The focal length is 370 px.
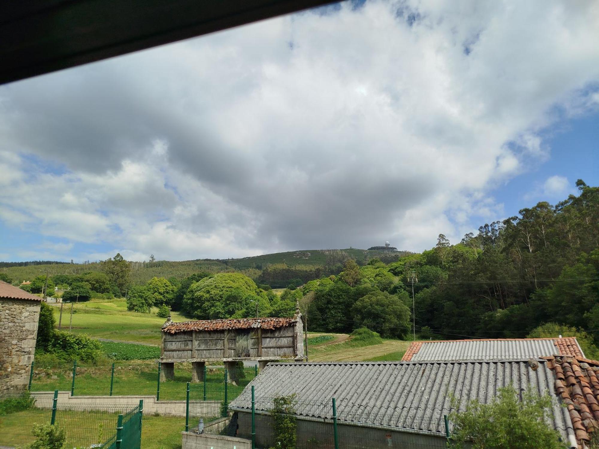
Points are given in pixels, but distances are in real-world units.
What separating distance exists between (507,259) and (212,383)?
5543 cm

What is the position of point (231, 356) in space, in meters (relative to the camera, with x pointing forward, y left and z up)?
(25.39, 4.63, -8.91)

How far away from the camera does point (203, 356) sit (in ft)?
85.0

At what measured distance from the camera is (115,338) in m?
53.1

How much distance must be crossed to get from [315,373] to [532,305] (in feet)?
147

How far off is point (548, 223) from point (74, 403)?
68.7 metres

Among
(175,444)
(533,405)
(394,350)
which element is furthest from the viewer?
(394,350)

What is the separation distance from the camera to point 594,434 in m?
9.11

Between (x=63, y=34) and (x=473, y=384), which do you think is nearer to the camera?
(x=63, y=34)

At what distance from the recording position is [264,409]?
14289 millimetres

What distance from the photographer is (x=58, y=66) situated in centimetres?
183

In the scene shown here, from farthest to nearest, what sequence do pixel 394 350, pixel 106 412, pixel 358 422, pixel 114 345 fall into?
pixel 394 350 > pixel 114 345 > pixel 106 412 > pixel 358 422

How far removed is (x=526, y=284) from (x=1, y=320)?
6288 cm

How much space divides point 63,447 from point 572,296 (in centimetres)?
5027

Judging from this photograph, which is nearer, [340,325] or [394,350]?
[394,350]

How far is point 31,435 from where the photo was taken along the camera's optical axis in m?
14.6

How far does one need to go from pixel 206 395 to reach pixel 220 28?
21.3 m

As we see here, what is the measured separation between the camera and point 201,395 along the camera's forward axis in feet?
66.8

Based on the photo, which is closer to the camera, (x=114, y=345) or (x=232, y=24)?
(x=232, y=24)

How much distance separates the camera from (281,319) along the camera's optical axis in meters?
25.3

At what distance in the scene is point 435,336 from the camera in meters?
66.1

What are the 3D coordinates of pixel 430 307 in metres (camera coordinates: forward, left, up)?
(71.50, -24.93, -15.79)

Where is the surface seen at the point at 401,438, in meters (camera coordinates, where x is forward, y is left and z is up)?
(11.55, -3.15, -6.60)
